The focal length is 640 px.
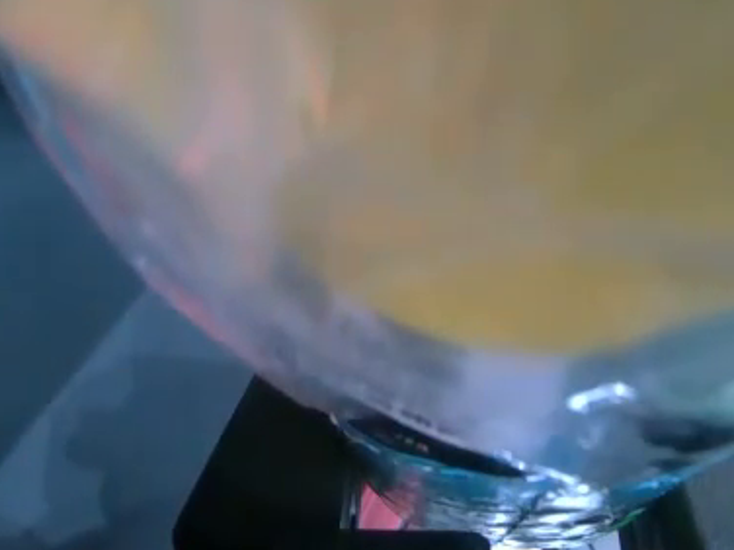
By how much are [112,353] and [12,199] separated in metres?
0.106

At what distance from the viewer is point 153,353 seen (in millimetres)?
303

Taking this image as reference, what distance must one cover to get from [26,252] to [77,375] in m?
0.074

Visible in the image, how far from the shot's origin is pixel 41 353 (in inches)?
11.75

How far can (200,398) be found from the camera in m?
0.294

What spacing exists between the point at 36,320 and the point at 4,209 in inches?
2.72

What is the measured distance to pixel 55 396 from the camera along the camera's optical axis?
288mm

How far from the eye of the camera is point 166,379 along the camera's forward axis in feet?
0.973

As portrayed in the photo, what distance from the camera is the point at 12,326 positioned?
12.00 inches

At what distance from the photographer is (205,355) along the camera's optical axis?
306 mm

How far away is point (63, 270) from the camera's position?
32.2 cm

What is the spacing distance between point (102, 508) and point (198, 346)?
0.077 m

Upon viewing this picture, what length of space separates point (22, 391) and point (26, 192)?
0.111 meters

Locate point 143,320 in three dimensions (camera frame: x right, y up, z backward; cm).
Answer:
(-10.3, -2.1, -31.1)

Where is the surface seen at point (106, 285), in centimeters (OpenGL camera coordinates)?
(-12.2, -0.5, -32.0)

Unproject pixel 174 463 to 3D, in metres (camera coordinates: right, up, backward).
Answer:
(-0.079, -0.078, -0.278)

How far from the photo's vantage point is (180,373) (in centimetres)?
29.9
